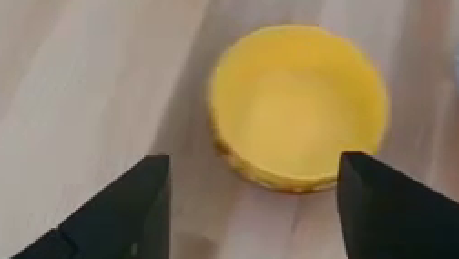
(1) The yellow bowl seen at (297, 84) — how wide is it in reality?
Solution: Approx. 12.0 centimeters.
